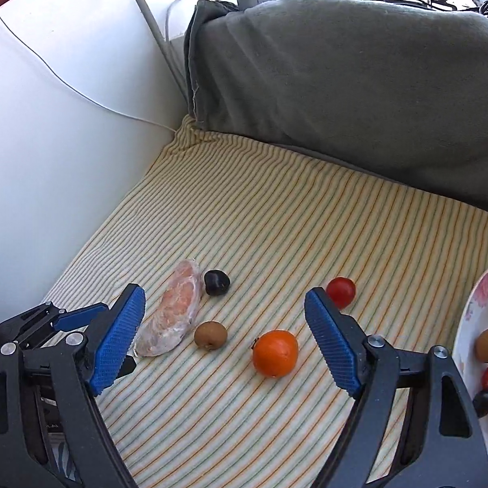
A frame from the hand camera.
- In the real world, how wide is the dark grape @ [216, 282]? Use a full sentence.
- A grasp on the dark grape @ [216, 282] requires a jaw opening of about 2.4 cm.
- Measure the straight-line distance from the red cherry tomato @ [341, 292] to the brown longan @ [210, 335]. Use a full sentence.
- distance from the red cherry tomato @ [341, 292] to the brown longan @ [210, 335] is roughly 11.0 cm
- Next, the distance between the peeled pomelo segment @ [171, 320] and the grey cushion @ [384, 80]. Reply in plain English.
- Straight-line distance, the peeled pomelo segment @ [171, 320] to the grey cushion @ [384, 80]: 27.8 cm.
